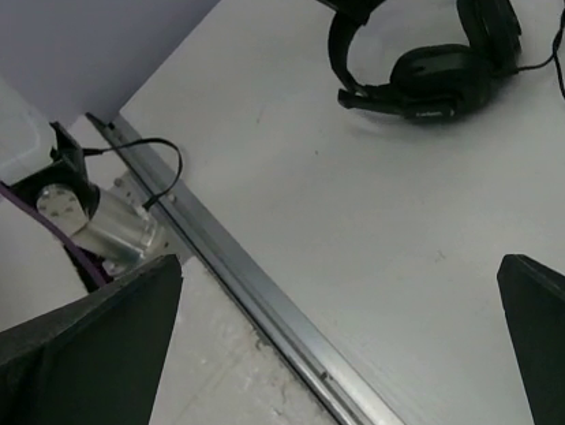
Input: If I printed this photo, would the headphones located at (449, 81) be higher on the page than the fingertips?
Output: Yes.
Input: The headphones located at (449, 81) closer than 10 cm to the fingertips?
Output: No.
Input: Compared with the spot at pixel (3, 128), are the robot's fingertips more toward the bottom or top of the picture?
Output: Bottom.
